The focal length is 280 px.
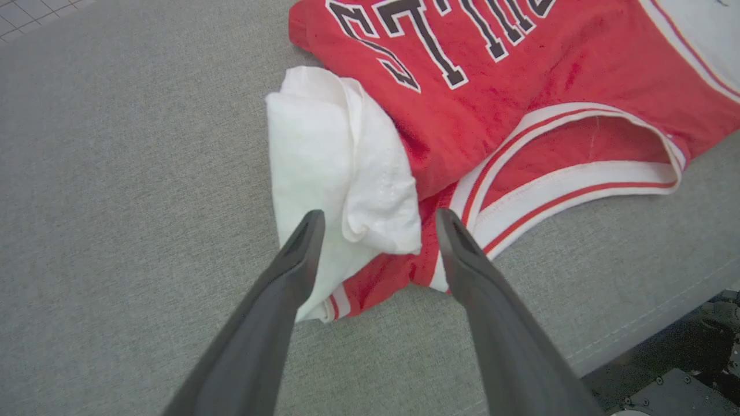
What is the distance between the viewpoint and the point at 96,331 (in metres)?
0.151

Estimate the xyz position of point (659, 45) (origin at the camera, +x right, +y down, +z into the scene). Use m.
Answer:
(0.199, -0.104, 0.182)

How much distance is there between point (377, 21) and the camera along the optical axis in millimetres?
158

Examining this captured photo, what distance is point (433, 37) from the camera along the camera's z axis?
0.162 metres

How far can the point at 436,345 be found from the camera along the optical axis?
144 mm

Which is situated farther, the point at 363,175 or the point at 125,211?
the point at 125,211

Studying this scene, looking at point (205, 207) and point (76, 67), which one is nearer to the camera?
point (205, 207)

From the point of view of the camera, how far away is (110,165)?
183 millimetres

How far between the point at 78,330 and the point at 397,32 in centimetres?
25.1

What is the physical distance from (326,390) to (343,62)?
17.0 centimetres

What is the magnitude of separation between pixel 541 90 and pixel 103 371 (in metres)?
0.299

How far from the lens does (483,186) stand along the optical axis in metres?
0.153

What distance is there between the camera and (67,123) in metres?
0.201

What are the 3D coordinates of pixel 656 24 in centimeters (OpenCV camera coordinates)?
(20.3, -12.2, 18.7)

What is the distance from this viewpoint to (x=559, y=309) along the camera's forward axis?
5.79 inches

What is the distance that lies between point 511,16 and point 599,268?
0.535ft

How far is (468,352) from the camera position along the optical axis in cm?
14.2

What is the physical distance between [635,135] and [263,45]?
0.831ft

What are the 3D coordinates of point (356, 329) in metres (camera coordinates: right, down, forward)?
(-0.007, 0.071, 0.148)

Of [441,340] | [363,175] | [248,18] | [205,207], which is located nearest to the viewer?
[363,175]

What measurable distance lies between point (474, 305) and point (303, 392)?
11.6 cm

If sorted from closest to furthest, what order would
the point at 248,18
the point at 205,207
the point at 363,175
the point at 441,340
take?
the point at 363,175 → the point at 441,340 → the point at 205,207 → the point at 248,18
